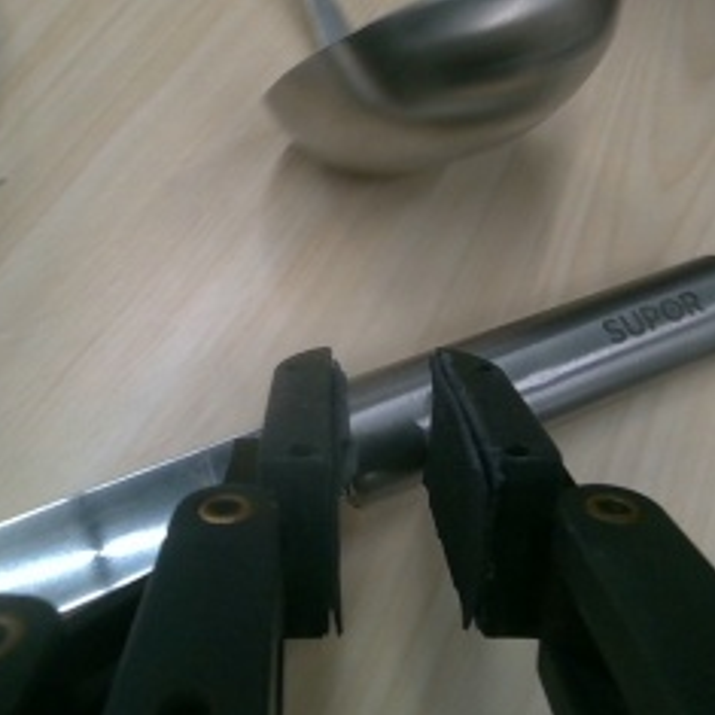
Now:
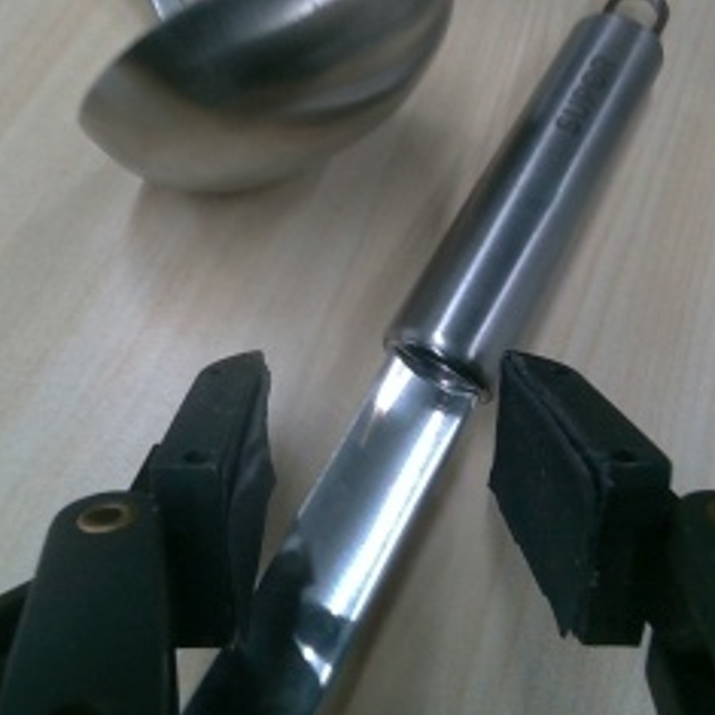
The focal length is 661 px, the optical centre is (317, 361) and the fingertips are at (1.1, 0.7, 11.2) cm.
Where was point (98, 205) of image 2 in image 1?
[239, 170]
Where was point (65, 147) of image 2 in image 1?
[210, 114]
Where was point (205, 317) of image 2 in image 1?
[333, 286]
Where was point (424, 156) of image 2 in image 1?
[535, 173]
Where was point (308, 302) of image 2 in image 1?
[426, 285]
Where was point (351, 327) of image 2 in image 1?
[462, 313]
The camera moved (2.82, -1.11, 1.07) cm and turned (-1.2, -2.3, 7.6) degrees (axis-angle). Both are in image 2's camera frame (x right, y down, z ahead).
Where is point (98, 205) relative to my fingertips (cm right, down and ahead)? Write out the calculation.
Same point in image 1: (239, 170)
Lens distortion: small
With the camera's turn undone = (239, 170) rotated by (1.2, 2.3, -7.6) degrees = (240, 166)
Shift in x = 240 - 98 = 142 px
Pixels from centre = 240 - 317 = -77 px
Depth = (focal length * move right - pixels from centre * move ahead) / shift = (661 * 2.82 - (-77) * 1.07) / 142 = (1864.02 - (-82.39)) / 142 = 1946.41 / 142 = 13.7 cm
Right of the camera = (x - centre x) * depth / focal length = (98 - 317) * 13.7 / 661 = -4.5 cm
Down from the camera = (y - centre y) * depth / focal length = (205 - 361) * 13.7 / 661 = -3.2 cm
Offset = (right, down, depth) - fingertips = (-4.5, -3.2, 13.7) - (1.1, 0.7, 11.2) = (-5.6, -3.9, 2.5) cm
Between the fingers? no
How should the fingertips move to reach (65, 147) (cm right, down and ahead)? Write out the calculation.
Same point in image 1: (210, 114)
Lens distortion: small
With the camera's turn undone = (210, 114) rotated by (1.2, 2.3, -7.6) degrees = (204, 114)
Shift in x = 204 - 65 = 139 px
Pixels from centre = 204 - 317 = -113 px
Depth = (focal length * move right - pixels from centre * move ahead) / shift = (661 * 2.82 - (-113) * 1.07) / 139 = (1864.02 - (-120.91)) / 139 = 1984.93 / 139 = 14.3 cm
Right of the camera = (x - centre x) * depth / focal length = (65 - 317) * 14.3 / 661 = -5.5 cm
Down from the camera = (y - centre y) * depth / focal length = (147 - 361) * 14.3 / 661 = -4.6 cm
Offset = (right, down, depth) - fingertips = (-5.5, -4.6, 14.3) - (1.1, 0.7, 11.2) = (-6.6, -5.3, 3.1) cm
Between the fingers? no
